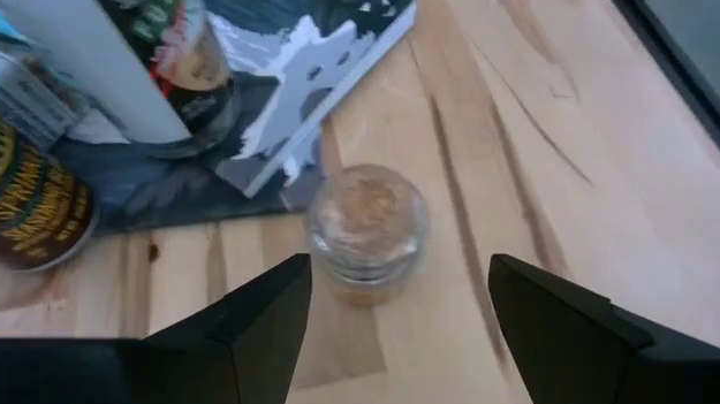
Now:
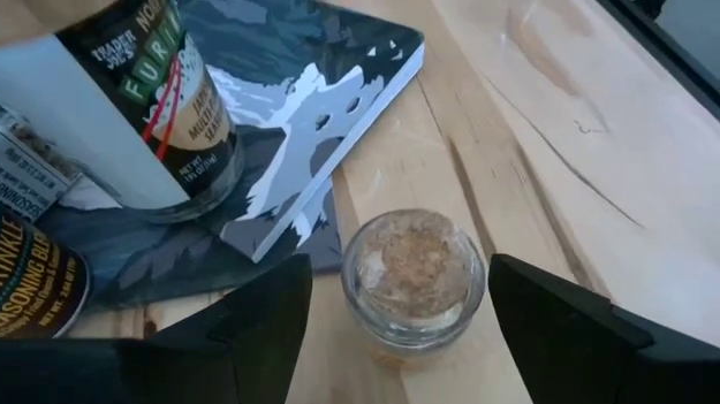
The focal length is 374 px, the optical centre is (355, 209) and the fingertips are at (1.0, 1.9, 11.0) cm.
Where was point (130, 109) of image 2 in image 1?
[140, 49]
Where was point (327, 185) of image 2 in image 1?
[316, 132]
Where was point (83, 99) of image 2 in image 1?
[100, 37]
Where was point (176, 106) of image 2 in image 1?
[180, 48]
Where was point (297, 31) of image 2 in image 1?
out of view
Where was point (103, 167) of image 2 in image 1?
[114, 101]
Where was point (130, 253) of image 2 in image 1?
[136, 184]
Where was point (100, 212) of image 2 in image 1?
[107, 146]
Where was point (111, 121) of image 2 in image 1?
[123, 58]
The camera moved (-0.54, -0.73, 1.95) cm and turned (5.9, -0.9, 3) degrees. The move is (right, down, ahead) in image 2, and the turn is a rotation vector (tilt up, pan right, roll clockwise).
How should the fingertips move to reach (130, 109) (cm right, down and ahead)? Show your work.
Match in image 1: (140, 49)
Lens distortion: small
With the camera's turn undone = (140, 49) rotated by (-5.9, 0.9, -3) degrees = (148, 105)
Shift in x = 148 − 130 = 18 px
Pixels from centre = 148 − 355 = -207 px
Depth = (focal length × move right − pixels from centre × move ahead) ÷ shift = (374 × (-0.54) − (-207) × 1.95) ÷ 18 = (-201.96 − (-403.65)) ÷ 18 = 201.69 ÷ 18 = 11.2 cm
Right of the camera = (x − centre x) × depth ÷ focal length = (130 − 355) × 11.2 ÷ 374 = -6.7 cm
Down from the camera = (y − centre y) × depth ÷ focal length = (109 − 209) × 11.2 ÷ 374 = -3.0 cm
Offset = (right, down, depth) − fingertips = (-6.7, -3.0, 11.2) − (1.0, 1.9, 11.0) = (-7.7, -4.9, 0.2) cm
Between the fingers? no
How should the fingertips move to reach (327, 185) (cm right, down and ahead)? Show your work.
Match in image 1: (316, 132)
Lens distortion: small
With the camera's turn undone = (316, 132) rotated by (-5.9, 0.9, -3) degrees = (320, 173)
Shift in y = 173 − 185 = -12 px
Pixels from centre = 173 − 209 = -36 px
Depth = (focal length × move down − pixels from centre × move ahead) ÷ shift = (374 × (-0.73) − (-36) × 1.95) ÷ (-12) = (-273.02 − (-70.2)) ÷ (-12) = -202.82 ÷ (-12) = 16.9 cm
Right of the camera = (x − centre x) × depth ÷ focal length = (327 − 355) × 16.9 ÷ 374 = -1.3 cm
Down from the camera = (y − centre y) × depth ÷ focal length = (185 − 209) × 16.9 ÷ 374 = -1.1 cm
Offset = (right, down, depth) − fingertips = (-1.3, -1.1, 16.9) − (1.0, 1.9, 11.0) = (-2.3, -3.0, 5.9) cm
Between the fingers? no
